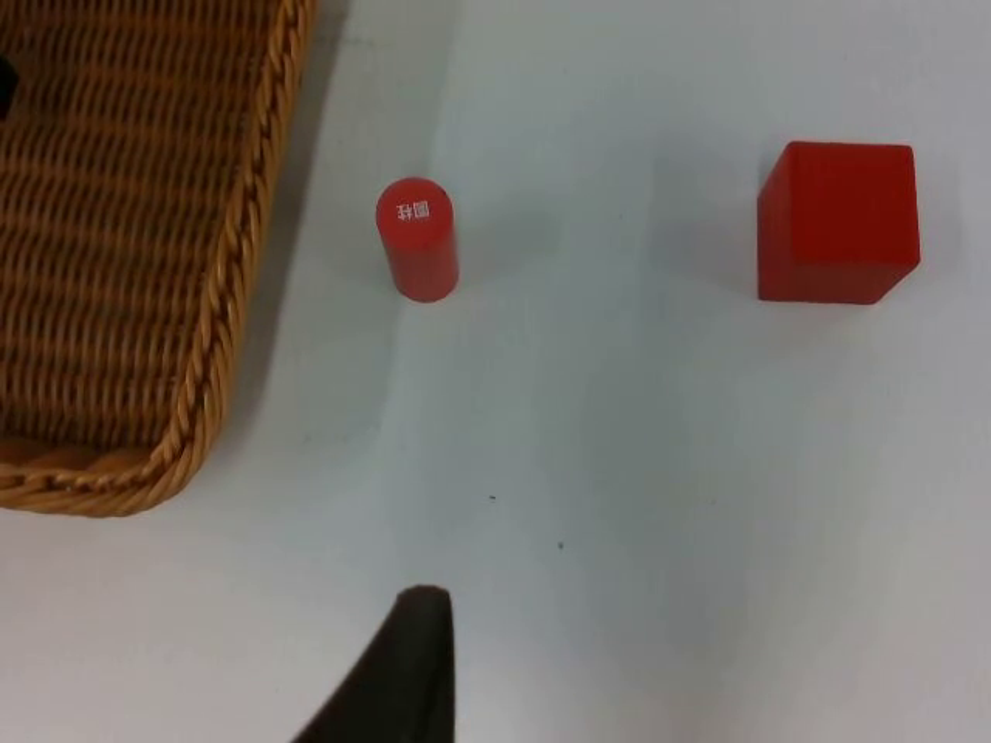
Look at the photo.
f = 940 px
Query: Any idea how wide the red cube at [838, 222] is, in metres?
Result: 0.065 m.
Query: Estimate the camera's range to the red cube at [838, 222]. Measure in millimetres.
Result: 364 mm.
